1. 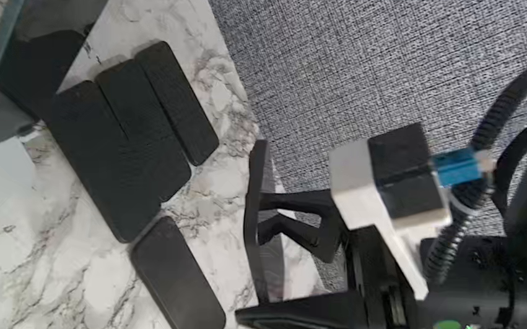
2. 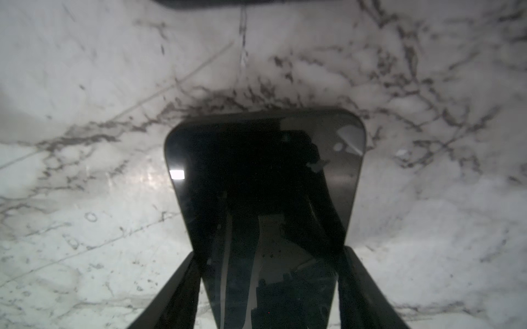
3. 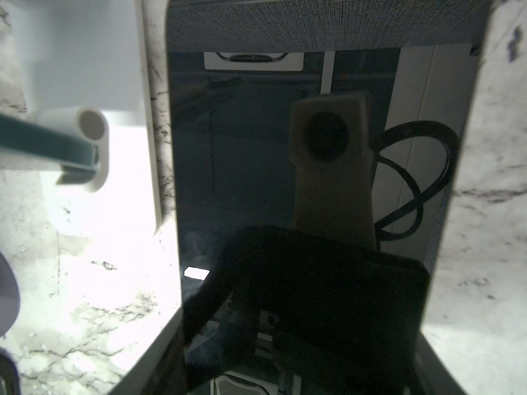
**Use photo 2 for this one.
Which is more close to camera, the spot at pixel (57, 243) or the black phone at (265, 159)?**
the black phone at (265, 159)

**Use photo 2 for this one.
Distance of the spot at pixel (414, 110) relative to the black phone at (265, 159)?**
60 millimetres

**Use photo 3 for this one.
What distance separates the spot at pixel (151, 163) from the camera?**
100 millimetres

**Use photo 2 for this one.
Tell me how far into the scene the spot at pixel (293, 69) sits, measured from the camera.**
64 millimetres

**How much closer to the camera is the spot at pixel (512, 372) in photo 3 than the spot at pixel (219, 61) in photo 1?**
550 millimetres

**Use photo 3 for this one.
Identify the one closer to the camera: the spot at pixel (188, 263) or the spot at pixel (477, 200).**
the spot at pixel (477, 200)

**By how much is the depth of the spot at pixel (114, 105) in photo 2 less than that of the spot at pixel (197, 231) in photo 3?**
41 millimetres

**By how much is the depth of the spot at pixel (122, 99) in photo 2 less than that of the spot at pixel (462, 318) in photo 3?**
21 millimetres

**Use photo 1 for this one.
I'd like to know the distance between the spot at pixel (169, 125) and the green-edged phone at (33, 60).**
257 millimetres

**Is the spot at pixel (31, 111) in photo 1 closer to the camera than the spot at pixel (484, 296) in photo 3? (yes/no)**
no

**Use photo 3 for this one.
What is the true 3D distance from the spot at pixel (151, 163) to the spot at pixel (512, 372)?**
170 millimetres

